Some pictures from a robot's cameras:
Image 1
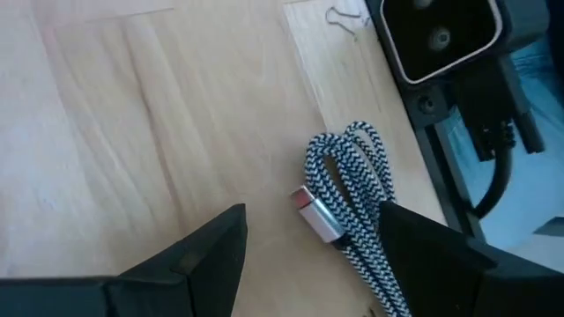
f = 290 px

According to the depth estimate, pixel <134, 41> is 0.106 metres from the camera.
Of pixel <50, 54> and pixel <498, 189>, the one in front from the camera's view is pixel <50, 54>.
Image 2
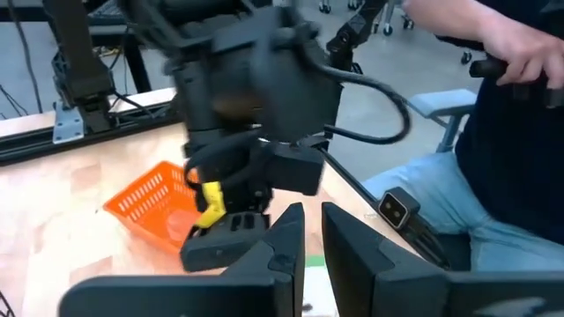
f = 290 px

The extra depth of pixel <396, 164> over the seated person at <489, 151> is 1.230 metres.
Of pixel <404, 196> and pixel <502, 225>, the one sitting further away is pixel <502, 225>.
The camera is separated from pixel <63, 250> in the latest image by 0.380 metres.
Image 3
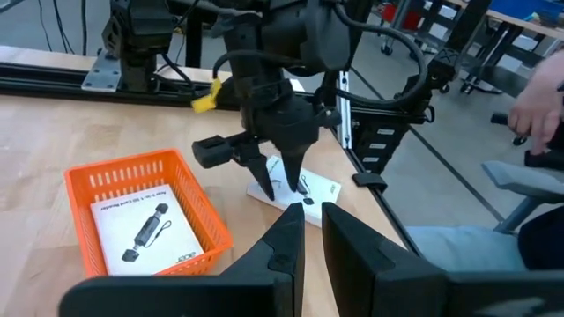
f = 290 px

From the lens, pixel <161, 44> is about 0.442 metres away.
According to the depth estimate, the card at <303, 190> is 0.414 metres from the camera.
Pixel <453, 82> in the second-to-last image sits 2.791 metres from the camera.
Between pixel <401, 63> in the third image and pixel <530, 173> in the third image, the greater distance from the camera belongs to pixel <401, 63> in the third image.
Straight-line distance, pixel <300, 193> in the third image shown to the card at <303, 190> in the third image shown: 0.006 metres.
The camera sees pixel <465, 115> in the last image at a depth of 3.273 metres.
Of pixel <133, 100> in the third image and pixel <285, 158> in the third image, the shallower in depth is pixel <285, 158> in the third image.
